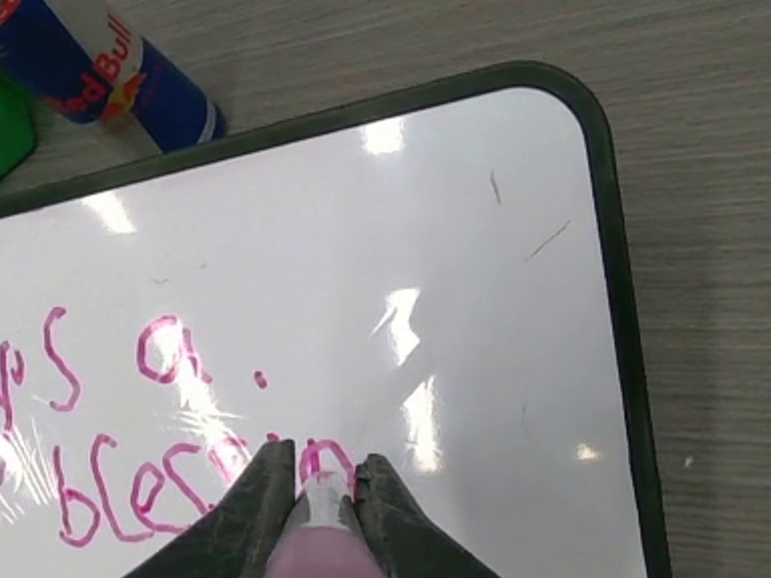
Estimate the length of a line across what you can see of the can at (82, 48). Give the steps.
True size ~ 4.7 cm
Opposite edges: (40, 96), (114, 14)
Size in the image = sqrt((114 - 40)**2 + (96 - 14)**2) = 110 px
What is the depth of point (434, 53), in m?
0.356
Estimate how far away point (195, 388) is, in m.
0.224
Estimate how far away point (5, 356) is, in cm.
24.2
